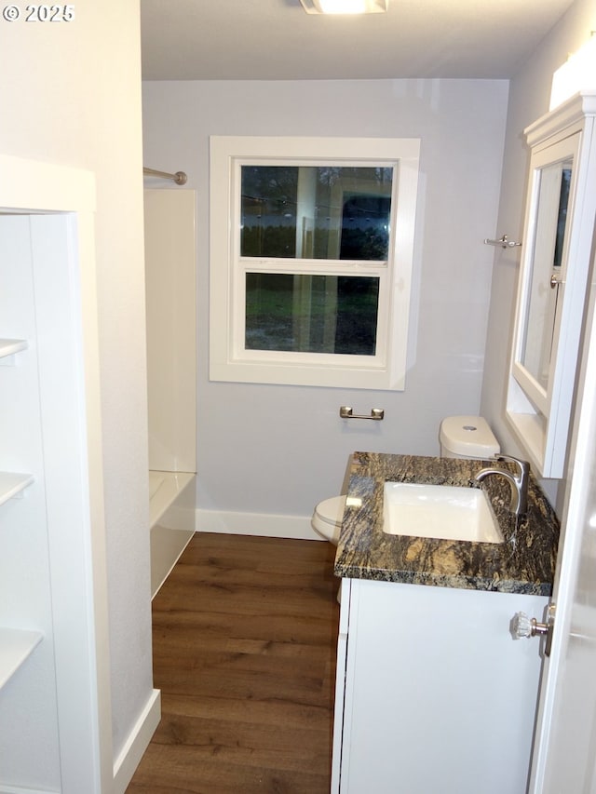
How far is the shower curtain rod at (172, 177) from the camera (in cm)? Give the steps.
Endpoints: (142, 173), (187, 179)
Physical size ≈ 21.6 cm
Size in pixels = √((187 - 142)² + (179 - 173)²) = 45 px
Focal length ≈ 710 px
Depth = focal length · physical size / size in pixels = 710 · 21.6 / 45 = 340.8 cm
